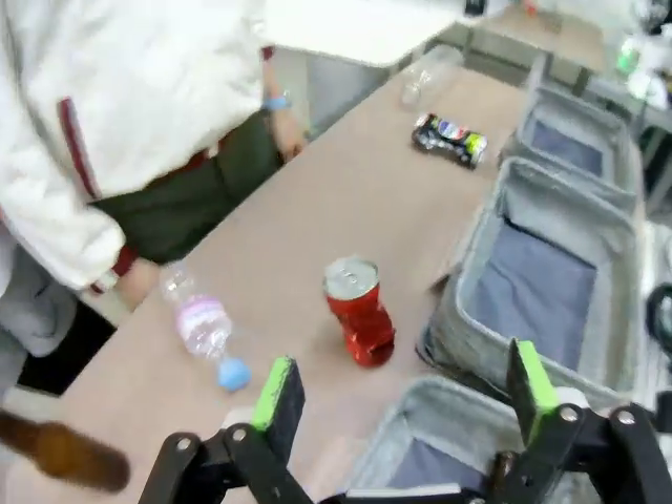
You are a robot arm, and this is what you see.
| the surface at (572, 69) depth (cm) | 220.7 |
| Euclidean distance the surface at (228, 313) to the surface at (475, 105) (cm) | 64.4 |
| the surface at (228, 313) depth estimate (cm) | 43.7 |
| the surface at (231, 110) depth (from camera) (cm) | 47.3 |
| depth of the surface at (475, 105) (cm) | 72.8 |
